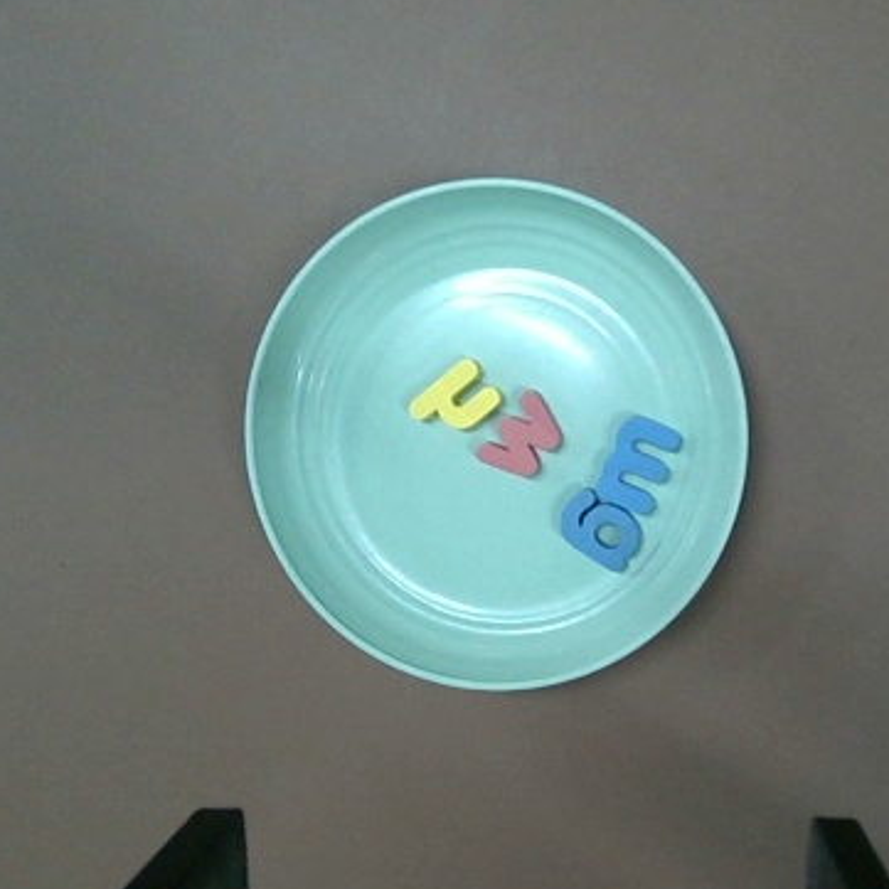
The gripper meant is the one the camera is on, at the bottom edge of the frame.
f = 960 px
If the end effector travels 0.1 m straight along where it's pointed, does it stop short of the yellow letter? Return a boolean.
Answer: true
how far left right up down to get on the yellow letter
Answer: left by 0.044 m, up by 0.086 m
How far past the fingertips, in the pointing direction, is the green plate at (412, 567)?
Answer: about 0.238 m
